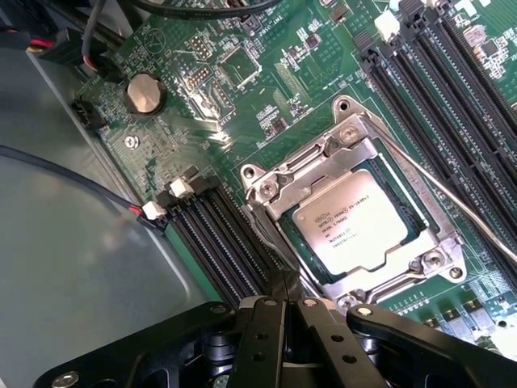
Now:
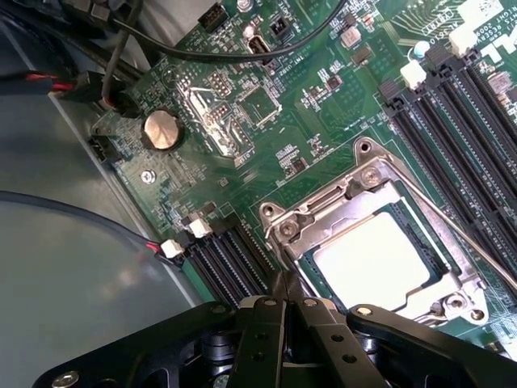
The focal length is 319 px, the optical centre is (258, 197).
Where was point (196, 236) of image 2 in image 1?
[177, 196]
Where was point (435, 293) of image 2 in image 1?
[413, 250]
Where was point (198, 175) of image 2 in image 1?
[180, 138]
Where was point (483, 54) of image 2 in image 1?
[458, 8]
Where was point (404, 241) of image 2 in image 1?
[382, 198]
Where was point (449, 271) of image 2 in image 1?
[427, 227]
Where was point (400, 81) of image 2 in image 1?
[377, 37]
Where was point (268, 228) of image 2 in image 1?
[249, 189]
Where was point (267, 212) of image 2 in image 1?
[248, 175]
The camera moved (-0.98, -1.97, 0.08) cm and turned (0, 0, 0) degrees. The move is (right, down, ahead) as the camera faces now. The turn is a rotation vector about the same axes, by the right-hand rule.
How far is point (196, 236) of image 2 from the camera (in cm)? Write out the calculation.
In image 1: (177, 196)
Lens distortion: small
Without the rotation = (177, 196) rotated by (0, 0, 0) degrees = (177, 196)
Shift in y = 196 - 236 = -40 px
Pixels from centre = 196 - 197 = -1 px
Depth = (focal length * move down - pixels from centre * move ahead) / shift = (319 * (-1.97) - (-1) * 0.08) / (-40) = (-628.43 - (-0.08)) / (-40) = -628.35 / (-40) = 15.7 cm
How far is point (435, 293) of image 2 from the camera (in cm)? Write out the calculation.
In image 1: (413, 250)
Lens distortion: small
Without the rotation = (413, 250) rotated by (0, 0, 0) degrees = (413, 250)
Shift in y = 250 - 293 = -43 px
Pixels from centre = 250 - 197 = 53 px
Depth = (focal length * move down - pixels from centre * move ahead) / shift = (319 * (-1.97) - 53 * 0.08) / (-43) = (-628.43 - 4.24) / (-43) = -632.67 / (-43) = 14.7 cm
